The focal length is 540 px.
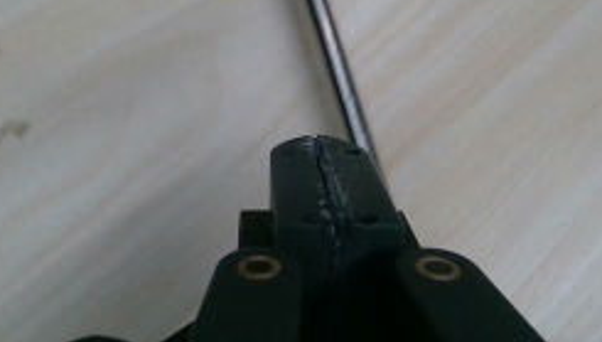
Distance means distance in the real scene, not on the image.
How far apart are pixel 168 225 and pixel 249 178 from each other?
2.5cm

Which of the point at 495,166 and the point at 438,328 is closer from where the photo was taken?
the point at 438,328

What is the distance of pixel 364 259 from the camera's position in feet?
0.260

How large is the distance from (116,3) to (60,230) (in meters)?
0.069

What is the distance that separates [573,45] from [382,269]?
0.129 meters

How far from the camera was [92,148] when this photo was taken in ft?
0.474

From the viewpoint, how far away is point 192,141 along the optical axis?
0.487 ft

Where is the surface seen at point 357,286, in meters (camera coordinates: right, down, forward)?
(0.008, 0.017, 0.080)

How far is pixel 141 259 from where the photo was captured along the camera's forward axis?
13.9cm

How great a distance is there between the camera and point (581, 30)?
0.172 meters

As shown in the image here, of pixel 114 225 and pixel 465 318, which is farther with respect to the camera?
pixel 114 225

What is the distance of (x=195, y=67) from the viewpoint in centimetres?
15.4

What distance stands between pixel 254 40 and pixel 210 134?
3.2 cm

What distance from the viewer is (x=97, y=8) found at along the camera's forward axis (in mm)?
155

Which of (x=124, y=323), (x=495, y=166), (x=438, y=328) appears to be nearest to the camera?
(x=438, y=328)

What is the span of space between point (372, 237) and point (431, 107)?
0.090 meters

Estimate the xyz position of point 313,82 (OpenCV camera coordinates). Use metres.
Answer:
(0.003, -0.026, 0.157)

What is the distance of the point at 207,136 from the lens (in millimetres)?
149

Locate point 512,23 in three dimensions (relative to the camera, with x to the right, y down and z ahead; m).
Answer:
(0.066, -0.047, 0.170)

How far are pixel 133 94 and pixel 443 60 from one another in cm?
9.3

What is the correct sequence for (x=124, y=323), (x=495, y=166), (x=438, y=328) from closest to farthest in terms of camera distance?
1. (x=438, y=328)
2. (x=124, y=323)
3. (x=495, y=166)

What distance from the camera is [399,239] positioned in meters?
0.079
